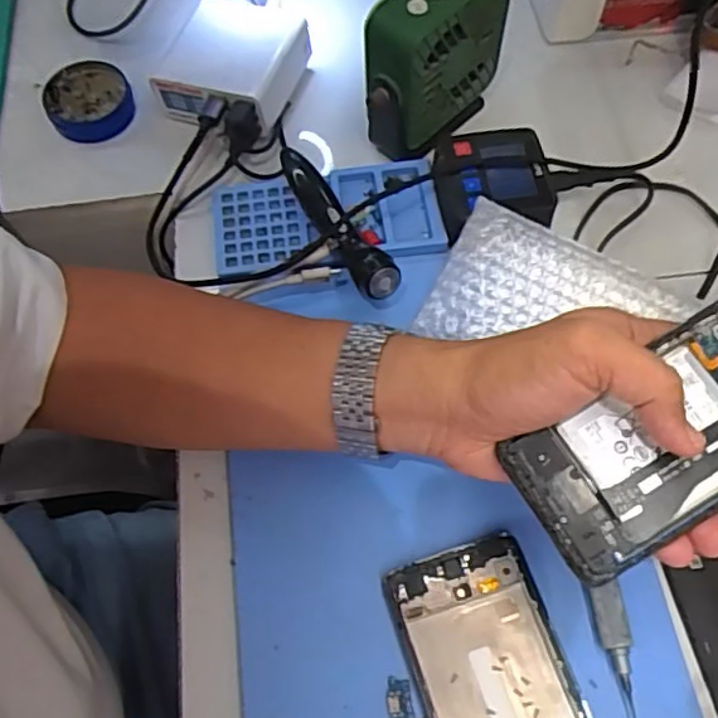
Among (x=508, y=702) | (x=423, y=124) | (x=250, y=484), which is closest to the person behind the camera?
(x=508, y=702)

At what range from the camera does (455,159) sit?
45.4cm

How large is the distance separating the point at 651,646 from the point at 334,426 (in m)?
0.193

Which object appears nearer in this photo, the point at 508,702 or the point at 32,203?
the point at 508,702

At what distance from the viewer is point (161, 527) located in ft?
1.941

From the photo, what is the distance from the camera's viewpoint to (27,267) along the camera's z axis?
1.197 ft

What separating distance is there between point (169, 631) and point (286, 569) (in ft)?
0.705

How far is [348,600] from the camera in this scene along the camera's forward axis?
366 millimetres

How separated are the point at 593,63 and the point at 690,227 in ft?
0.544

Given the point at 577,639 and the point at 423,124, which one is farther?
the point at 423,124

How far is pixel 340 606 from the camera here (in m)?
0.365

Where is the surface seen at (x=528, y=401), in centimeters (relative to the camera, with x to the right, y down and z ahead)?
(6.9, 1.7, 28.6)

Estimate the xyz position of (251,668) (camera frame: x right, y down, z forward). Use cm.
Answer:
(-5.4, 15.6, 35.4)

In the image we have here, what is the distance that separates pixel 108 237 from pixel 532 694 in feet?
1.341

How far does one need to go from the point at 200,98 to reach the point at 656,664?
17.45 inches

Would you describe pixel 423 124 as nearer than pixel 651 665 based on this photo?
No

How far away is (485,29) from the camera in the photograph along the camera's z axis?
44.7 centimetres

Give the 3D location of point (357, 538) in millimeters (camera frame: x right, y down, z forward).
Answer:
(-1, 96, 378)

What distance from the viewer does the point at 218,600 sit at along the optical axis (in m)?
0.380

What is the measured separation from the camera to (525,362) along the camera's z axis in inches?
11.16

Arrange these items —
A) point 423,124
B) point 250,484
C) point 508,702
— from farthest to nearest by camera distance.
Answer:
point 423,124
point 250,484
point 508,702

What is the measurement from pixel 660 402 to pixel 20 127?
1.553ft

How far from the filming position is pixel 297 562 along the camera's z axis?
375 millimetres
